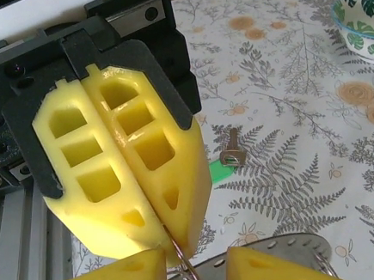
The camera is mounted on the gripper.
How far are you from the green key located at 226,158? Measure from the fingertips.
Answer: around 23.6 cm
